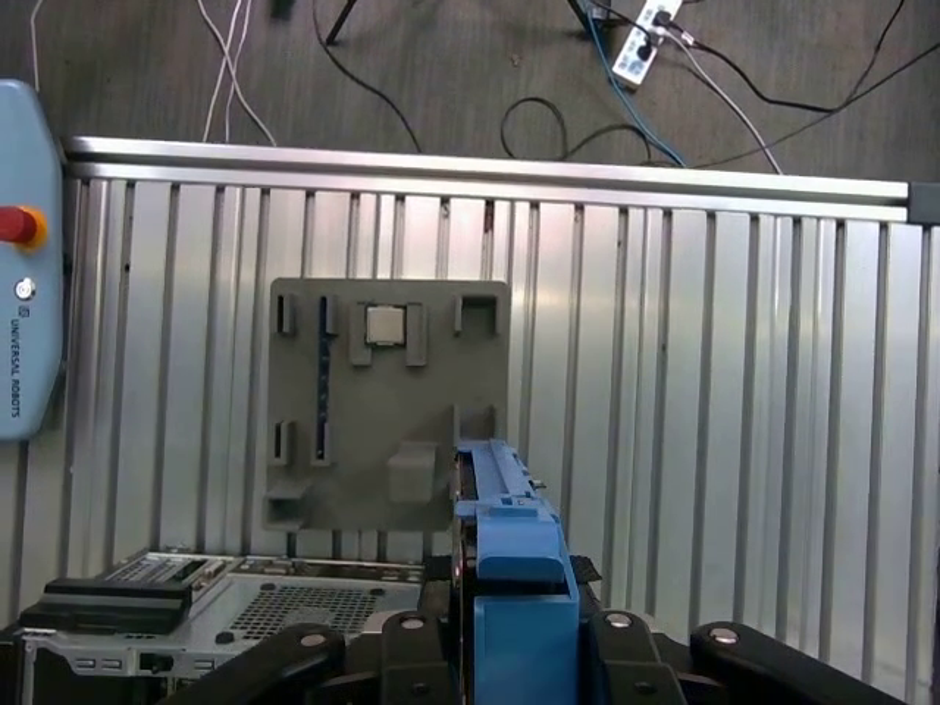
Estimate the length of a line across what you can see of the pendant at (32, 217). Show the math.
Physical size ≈ 28.9 cm
Endpoints: (32, 88), (32, 435)
Size in the image = 435 − 88 = 347 px
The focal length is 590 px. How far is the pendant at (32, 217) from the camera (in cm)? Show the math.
Depth = focal length × physical size ÷ size in the image = 590 × 28.9 ÷ 347 = 49.1 cm
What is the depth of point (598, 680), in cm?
9.9
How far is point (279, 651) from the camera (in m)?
0.101
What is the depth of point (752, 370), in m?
0.520
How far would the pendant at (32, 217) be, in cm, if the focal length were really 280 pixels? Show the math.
Depth = focal length × physical size ÷ size in the image = 280 × 28.9 ÷ 347 = 23.3 cm
